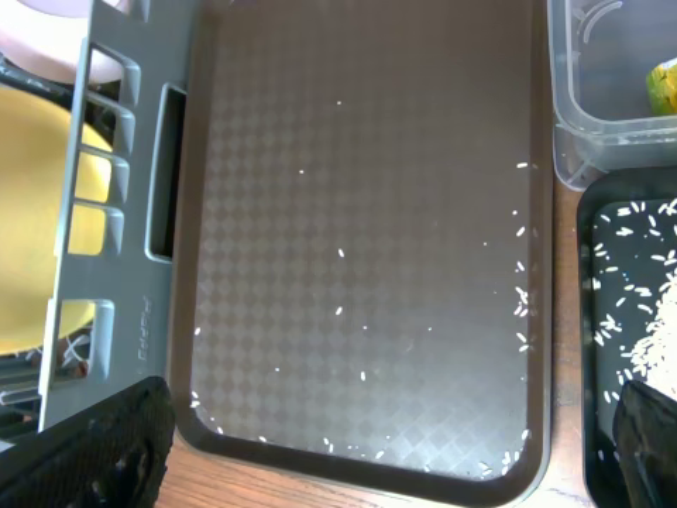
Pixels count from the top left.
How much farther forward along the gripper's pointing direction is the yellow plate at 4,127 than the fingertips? 28 cm.
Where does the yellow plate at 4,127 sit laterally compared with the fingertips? 29 cm left.
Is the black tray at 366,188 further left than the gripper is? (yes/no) Yes.
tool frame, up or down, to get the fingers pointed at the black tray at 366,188 Down.
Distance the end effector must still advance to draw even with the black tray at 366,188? 26 cm.
